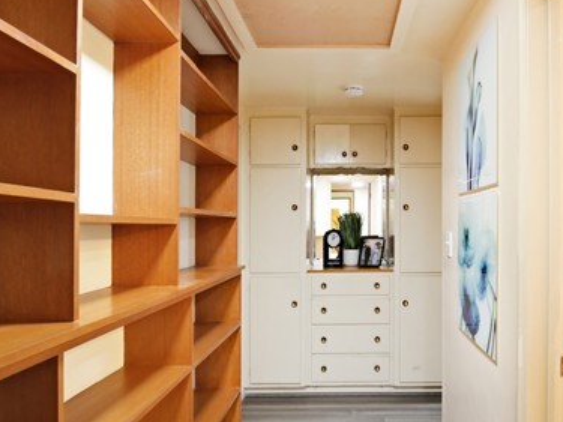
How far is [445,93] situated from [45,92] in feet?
7.16

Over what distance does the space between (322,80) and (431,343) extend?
2339 millimetres

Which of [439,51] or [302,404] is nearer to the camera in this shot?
[439,51]

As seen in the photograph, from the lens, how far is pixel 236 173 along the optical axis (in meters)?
2.73

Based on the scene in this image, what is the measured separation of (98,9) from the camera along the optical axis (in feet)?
4.85

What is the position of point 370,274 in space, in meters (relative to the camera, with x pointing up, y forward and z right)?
(-0.53, 3.85, 0.76)

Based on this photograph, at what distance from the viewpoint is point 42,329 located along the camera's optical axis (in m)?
0.95

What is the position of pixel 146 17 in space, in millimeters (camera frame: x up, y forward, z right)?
(642, 1545, -443)

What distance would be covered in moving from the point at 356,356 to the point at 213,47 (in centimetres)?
270

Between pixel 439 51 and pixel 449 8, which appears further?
pixel 439 51

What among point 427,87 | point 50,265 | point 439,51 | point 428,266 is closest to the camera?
point 50,265

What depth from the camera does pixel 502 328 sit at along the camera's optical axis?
1627 millimetres

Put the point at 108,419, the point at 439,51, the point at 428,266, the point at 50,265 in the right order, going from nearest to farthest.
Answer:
the point at 50,265
the point at 108,419
the point at 439,51
the point at 428,266

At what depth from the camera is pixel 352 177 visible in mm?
4177

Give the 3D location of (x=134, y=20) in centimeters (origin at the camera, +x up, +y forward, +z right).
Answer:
(64, 157, -49)

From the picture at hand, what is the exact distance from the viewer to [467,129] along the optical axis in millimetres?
2103

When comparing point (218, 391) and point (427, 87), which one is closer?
point (218, 391)

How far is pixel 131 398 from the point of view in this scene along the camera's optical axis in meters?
1.46

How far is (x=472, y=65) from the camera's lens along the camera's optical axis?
2011 millimetres

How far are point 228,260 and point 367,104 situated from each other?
1.85 metres

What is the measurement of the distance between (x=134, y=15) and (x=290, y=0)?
2.36 feet

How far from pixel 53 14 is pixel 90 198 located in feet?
2.28

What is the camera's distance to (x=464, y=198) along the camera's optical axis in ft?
7.10
